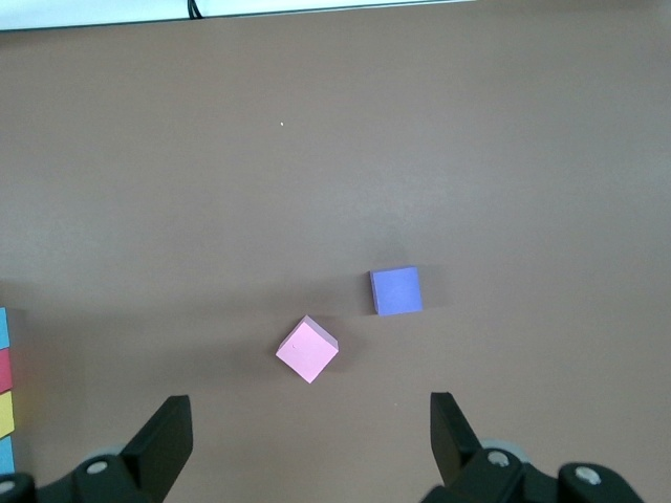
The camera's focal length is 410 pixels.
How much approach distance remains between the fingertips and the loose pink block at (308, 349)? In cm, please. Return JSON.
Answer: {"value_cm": 37.3}
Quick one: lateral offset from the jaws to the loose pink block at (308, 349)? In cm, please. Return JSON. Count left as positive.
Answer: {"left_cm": 2.5}
